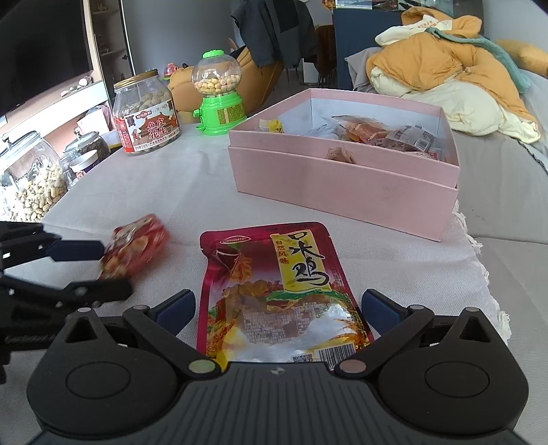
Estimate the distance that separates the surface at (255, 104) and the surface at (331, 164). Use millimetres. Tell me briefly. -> 1563 mm or so.
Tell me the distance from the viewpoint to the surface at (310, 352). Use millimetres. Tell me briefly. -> That's 107 mm.
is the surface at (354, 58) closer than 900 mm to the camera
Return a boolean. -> false
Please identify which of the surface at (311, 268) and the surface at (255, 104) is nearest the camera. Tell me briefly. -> The surface at (311, 268) is nearer the lens.
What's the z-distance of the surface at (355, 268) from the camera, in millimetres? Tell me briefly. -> Somewhere near 169 mm.
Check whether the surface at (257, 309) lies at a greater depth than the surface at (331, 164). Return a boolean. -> false
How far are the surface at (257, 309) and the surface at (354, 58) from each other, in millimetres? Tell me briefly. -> It's about 1495 mm.
